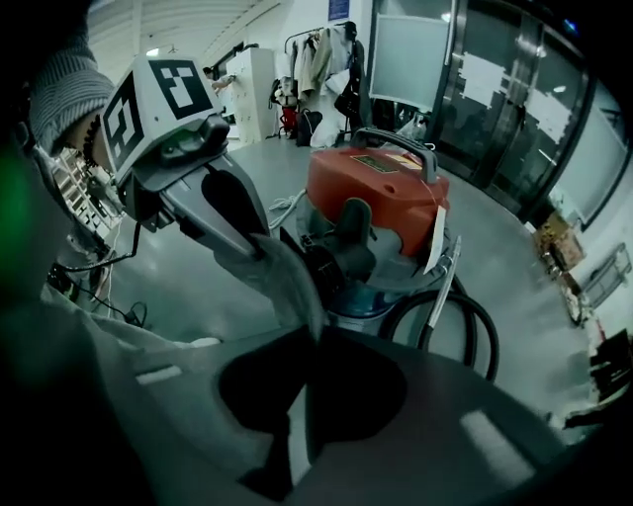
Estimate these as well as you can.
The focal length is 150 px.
(1) So how far away from us is the point at (283, 189) in this picture? Tell me briefly.
Solution: The scene depth at the point at (283, 189) is 0.94 metres.
(2) Can you tell how far the point at (325, 217) is from the camera? Use a full sentence.
Solution: The point at (325, 217) lies at roughly 0.19 metres from the camera.
(3) need distance the point at (373, 144) to the point at (325, 217)
Use a full sentence.
Solution: The distance from the point at (373, 144) to the point at (325, 217) is 1.99 metres.
(4) How much distance separates the camera from the point at (373, 144)? Use a full sentence.
Solution: The distance between the lens and the point at (373, 144) is 1.54 metres.
(5) What distance separates the point at (294, 143) from the camera? Tell me briefly.
Solution: The depth of the point at (294, 143) is 1.72 metres.
(6) is the camera less than 0.8 metres away from the point at (347, 119)
Solution: No.
(7) If I'm looking through this camera, how far away is the point at (434, 297)? Use a full sentence.
Solution: The z-distance from the camera to the point at (434, 297) is 0.47 metres.
(8) Guess how far the point at (279, 140) is from the lens. Use a full sentence.
Solution: Measured from the camera, the point at (279, 140) is 1.86 metres away.
